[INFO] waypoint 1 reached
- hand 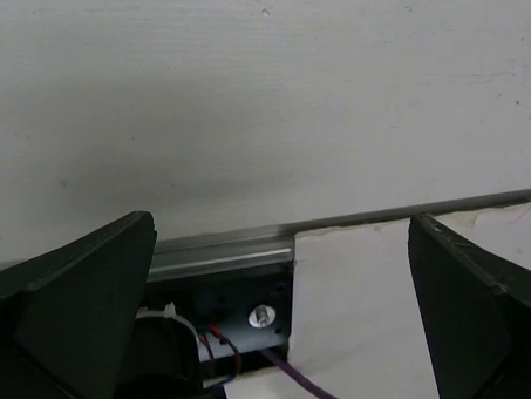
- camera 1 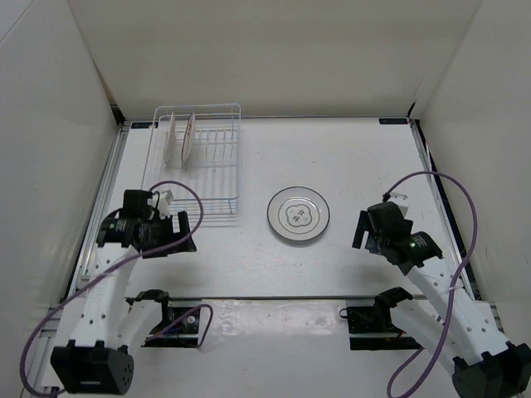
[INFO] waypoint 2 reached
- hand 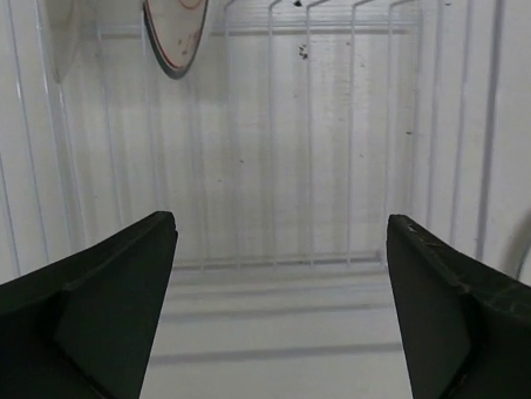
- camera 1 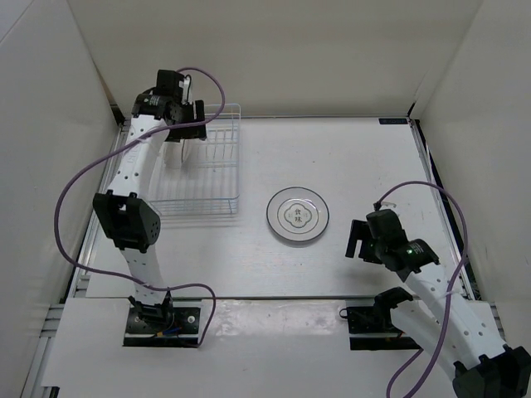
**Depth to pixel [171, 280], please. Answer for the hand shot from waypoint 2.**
Around 40.6 cm.

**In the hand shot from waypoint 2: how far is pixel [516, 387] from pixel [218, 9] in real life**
Around 33.3 cm.

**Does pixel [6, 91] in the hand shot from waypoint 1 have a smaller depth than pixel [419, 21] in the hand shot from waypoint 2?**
Yes.

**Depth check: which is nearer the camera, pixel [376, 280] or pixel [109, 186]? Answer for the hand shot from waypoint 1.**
Pixel [109, 186].

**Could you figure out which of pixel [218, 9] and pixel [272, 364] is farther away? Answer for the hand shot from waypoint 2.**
Pixel [272, 364].

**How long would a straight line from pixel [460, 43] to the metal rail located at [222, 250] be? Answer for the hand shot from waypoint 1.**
Around 19.5 cm.

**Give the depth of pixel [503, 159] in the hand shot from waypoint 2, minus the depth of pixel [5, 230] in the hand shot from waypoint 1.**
12.1 cm.

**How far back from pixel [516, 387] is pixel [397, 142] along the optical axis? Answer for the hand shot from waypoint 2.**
Around 31.0 cm.

